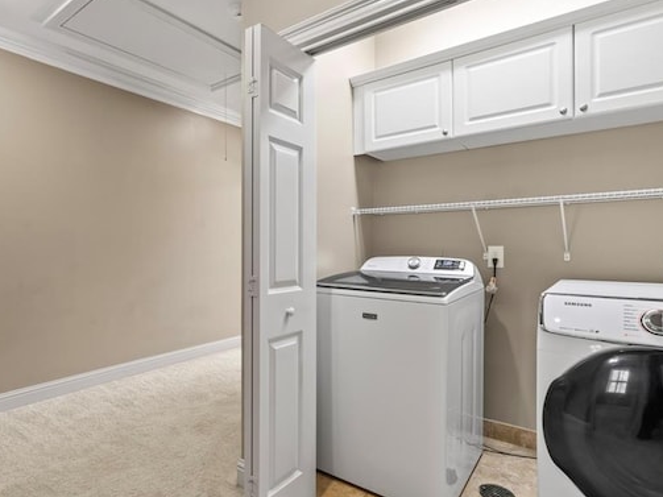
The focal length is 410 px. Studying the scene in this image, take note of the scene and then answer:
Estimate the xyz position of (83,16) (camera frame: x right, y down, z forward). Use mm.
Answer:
(-1578, -1475, 2530)

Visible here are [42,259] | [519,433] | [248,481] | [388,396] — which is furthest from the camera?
[42,259]

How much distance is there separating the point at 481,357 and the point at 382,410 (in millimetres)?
713

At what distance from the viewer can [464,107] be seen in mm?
2198

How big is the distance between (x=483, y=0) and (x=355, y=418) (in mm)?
2302

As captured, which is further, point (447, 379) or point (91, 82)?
point (91, 82)

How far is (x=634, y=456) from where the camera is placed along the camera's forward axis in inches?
47.9

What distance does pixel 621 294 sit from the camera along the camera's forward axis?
1.39 metres

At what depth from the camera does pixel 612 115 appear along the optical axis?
1.90m

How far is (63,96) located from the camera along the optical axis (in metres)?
2.95

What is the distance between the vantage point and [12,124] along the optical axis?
2.67m

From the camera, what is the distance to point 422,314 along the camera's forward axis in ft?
5.63

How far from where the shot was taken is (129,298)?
11.1 ft

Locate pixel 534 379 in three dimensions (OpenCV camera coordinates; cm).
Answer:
(107, 70, 229)

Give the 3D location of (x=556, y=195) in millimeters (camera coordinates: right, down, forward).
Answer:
(1150, -269, 2222)

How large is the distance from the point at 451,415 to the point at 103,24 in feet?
10.1

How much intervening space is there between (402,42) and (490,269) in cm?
147

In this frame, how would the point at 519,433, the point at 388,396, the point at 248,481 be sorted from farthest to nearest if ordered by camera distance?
the point at 519,433, the point at 388,396, the point at 248,481

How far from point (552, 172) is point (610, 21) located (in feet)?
2.27

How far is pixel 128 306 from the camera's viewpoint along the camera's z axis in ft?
11.1

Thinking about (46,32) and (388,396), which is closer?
(388,396)

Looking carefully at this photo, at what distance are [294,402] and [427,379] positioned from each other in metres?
0.55

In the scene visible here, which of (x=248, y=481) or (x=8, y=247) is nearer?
(x=248, y=481)
